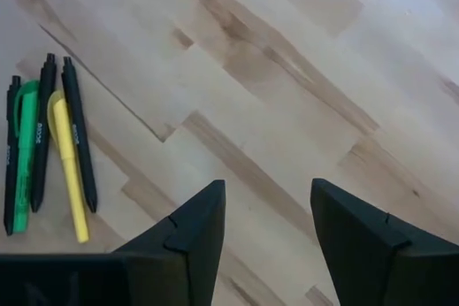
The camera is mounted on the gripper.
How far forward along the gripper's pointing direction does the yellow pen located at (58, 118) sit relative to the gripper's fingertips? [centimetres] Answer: approx. 15.2cm
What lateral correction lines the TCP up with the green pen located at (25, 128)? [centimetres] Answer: 21.1cm left
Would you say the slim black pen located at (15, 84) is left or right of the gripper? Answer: left
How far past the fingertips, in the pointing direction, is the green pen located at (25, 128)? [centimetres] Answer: approx. 15.0cm
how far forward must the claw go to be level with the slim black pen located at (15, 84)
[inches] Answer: approx. 6.7in
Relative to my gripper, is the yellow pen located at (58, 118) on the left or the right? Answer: left
